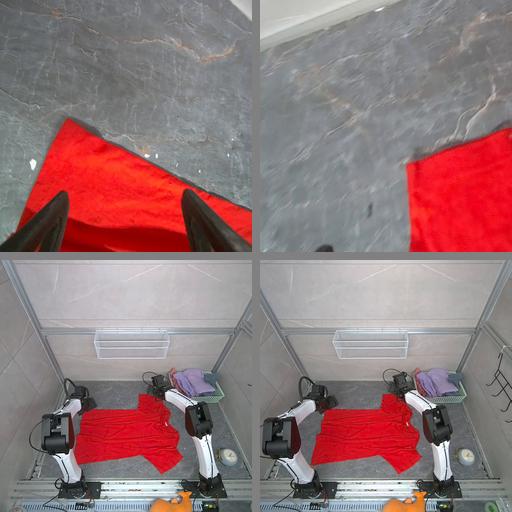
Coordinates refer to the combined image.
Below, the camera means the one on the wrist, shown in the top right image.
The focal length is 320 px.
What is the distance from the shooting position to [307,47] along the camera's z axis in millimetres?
354

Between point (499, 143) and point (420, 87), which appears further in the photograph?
point (420, 87)

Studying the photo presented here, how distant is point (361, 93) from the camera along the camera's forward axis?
30.0 centimetres

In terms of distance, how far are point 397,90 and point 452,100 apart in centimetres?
5.4

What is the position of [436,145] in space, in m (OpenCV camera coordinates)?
(0.040, 0.014, 0.247)

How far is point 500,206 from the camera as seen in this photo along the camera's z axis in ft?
0.69

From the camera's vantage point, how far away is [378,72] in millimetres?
294

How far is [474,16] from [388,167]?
0.14 meters

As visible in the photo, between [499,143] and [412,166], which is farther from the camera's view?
[412,166]

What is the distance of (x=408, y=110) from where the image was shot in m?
0.27

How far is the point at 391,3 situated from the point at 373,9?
20mm

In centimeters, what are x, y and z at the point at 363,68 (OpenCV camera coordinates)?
(-1.8, -5.1, 30.5)

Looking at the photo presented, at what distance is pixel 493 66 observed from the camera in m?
0.23

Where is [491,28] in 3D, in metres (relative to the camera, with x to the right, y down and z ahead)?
(0.083, -0.073, 0.235)

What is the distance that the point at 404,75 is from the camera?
0.908 ft

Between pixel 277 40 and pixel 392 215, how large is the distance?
232 mm

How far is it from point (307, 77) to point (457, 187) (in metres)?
0.19

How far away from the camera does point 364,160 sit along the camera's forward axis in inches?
11.19

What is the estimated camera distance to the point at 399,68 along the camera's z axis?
28.1cm

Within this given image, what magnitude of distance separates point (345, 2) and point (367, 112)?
119 millimetres
